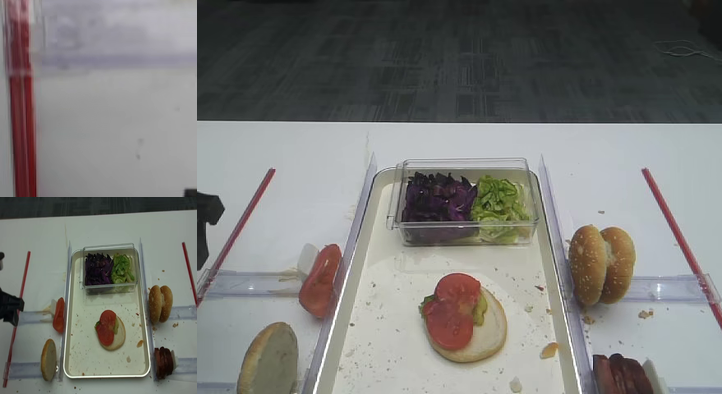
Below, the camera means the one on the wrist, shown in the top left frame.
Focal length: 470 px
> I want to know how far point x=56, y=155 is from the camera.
Estimated at 22.3 cm.
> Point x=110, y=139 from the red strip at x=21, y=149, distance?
About 4.3 cm, straight-line.
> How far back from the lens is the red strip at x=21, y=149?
I'd say 22.1 cm.
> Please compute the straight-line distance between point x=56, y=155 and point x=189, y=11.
approx 8.8 cm
